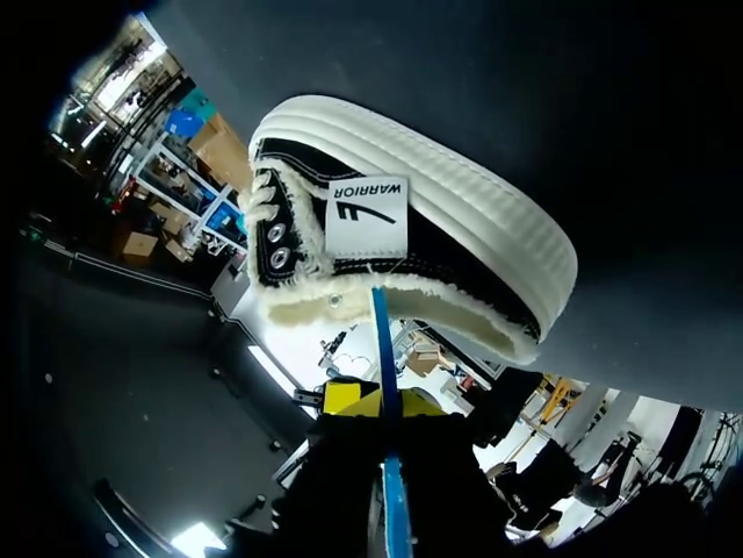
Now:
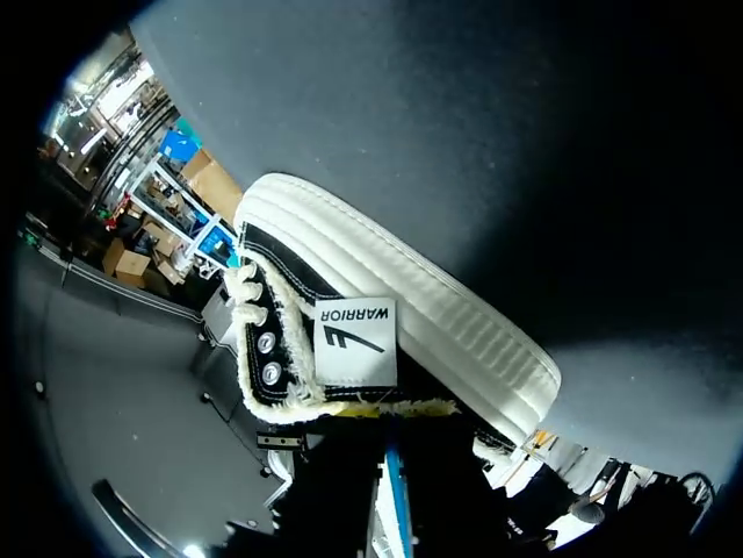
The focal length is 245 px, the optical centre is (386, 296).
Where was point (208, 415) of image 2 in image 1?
[218, 392]
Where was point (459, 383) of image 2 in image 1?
[481, 247]
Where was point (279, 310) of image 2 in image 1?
[291, 200]
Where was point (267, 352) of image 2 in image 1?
[277, 240]
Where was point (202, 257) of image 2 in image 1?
[210, 233]
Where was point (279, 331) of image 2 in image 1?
[289, 220]
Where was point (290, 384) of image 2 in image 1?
[299, 261]
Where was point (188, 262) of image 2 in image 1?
[196, 239]
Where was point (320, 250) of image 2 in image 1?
[337, 140]
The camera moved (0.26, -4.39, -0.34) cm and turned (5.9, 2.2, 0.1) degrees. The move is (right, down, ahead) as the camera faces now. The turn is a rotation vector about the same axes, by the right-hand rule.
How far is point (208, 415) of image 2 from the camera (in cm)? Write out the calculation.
Match in image 1: (218, 392)
Lens distortion: too large to triangulate
Depth ~ 242.7 cm
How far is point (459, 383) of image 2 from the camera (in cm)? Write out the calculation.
Match in image 1: (481, 247)
Lens distortion: small
With the camera's turn undone = (481, 247) rotated by (-5.9, -2.2, -0.1) degrees = (469, 273)
Parallax in y = 273 - 383 = -110 px
Pixels from centre = 273 - 296 = -23 px
Depth = (focal length * move down - pixels from centre * move ahead) / parallax = (245 * (-4.39) - (-23) * (-0.34)) / (-110) = (-1075.55 - 7.82) / (-110) = -1083.37 / (-110) = 9.8 cm
